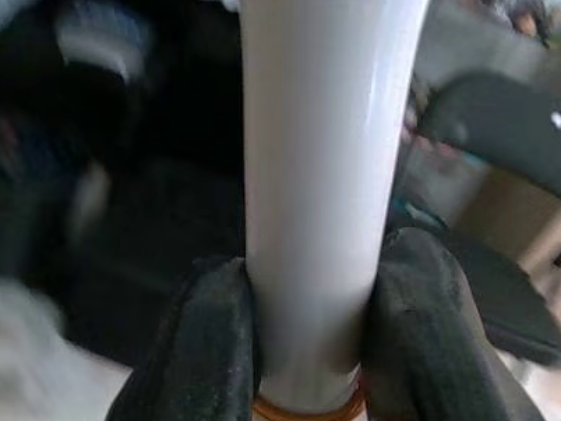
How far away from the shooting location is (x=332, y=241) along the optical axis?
0.077 metres

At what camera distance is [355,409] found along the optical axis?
10.0cm

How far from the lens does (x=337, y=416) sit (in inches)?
3.91

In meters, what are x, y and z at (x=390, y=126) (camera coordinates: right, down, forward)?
(0.014, -0.011, 0.072)

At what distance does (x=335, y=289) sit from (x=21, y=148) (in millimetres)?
1039

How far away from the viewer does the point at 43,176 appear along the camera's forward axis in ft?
3.229

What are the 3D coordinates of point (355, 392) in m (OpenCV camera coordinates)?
(0.013, 0.033, 0.099)

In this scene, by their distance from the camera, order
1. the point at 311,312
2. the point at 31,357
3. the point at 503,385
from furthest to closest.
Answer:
the point at 31,357 > the point at 311,312 > the point at 503,385

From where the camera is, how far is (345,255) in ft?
0.258

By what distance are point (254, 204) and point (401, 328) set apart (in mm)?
26

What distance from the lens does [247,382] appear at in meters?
0.070

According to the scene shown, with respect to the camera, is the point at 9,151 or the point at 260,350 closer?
the point at 260,350

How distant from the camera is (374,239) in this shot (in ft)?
0.265

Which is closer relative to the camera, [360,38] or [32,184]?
[360,38]

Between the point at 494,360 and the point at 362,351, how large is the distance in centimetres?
2.9

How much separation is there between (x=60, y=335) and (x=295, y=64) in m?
1.051

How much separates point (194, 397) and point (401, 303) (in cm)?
3.3

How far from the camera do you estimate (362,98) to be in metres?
0.069

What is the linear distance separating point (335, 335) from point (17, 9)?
1165 millimetres

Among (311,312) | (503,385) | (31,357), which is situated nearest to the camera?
(503,385)

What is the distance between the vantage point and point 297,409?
0.098 metres

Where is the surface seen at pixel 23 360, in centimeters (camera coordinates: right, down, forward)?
(-44.6, 26.0, 94.0)
